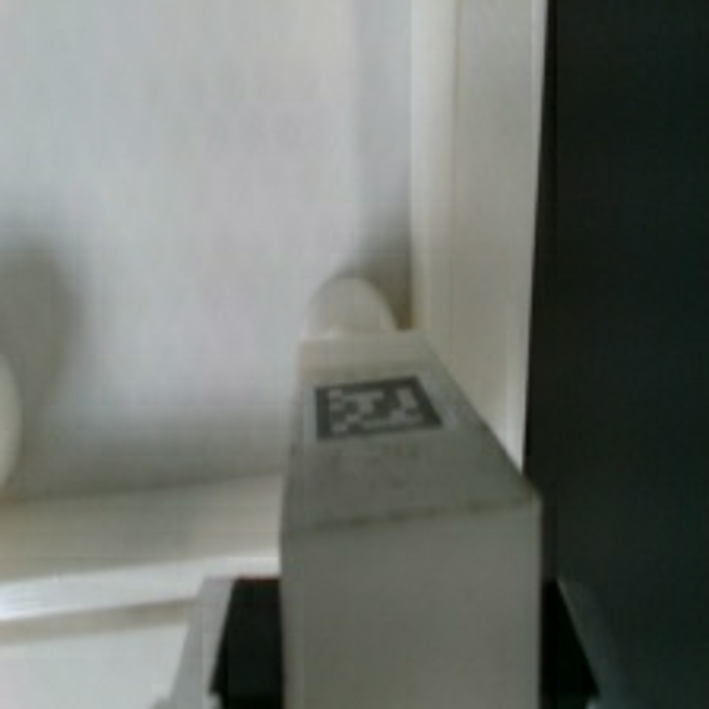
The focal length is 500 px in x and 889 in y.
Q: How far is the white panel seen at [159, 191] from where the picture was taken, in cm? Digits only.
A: 14.0
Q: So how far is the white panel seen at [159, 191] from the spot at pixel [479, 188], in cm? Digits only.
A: 8.7
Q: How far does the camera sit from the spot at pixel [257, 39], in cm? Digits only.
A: 13.5
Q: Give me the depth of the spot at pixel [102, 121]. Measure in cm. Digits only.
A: 13.5
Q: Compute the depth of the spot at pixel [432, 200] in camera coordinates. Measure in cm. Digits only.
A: 12.1
